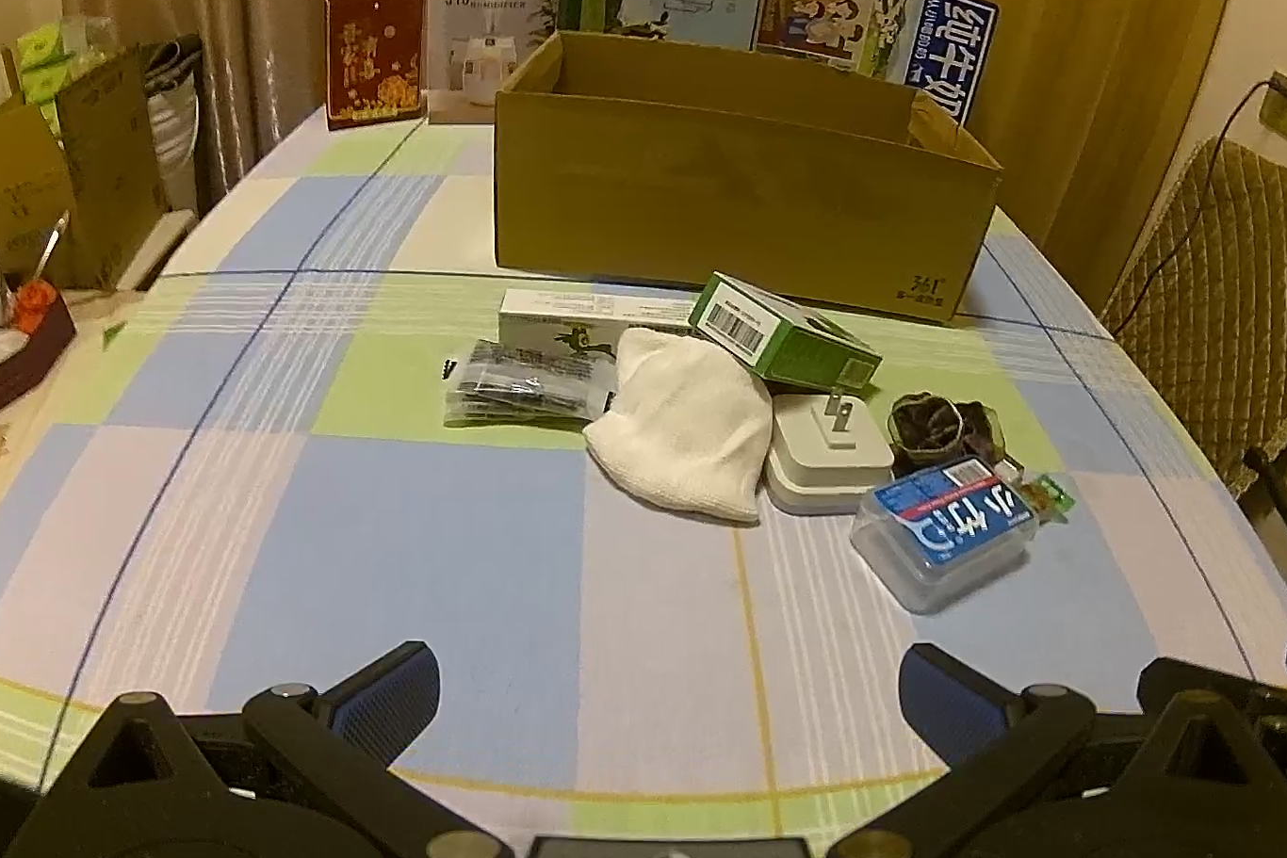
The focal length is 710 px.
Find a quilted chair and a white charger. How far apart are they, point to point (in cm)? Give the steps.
Quilted chair: at (1254, 313), depth: about 68.4 cm
White charger: at (829, 455), depth: about 32.9 cm
Gap across the image: about 74.0 cm
Depth gap = 68.4 - 32.9 = 35.5 cm
Total distance = sqrt(gap across the image^2 + depth gap^2) = sqrt(74.0^2 + 35.5^2) = 82.1 cm
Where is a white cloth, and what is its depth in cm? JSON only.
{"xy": [683, 437], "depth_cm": 32.8}
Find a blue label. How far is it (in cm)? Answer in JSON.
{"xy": [953, 532], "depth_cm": 29.6}
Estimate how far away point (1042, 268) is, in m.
0.607
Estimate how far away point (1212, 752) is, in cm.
6.8
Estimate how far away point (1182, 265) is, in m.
0.809
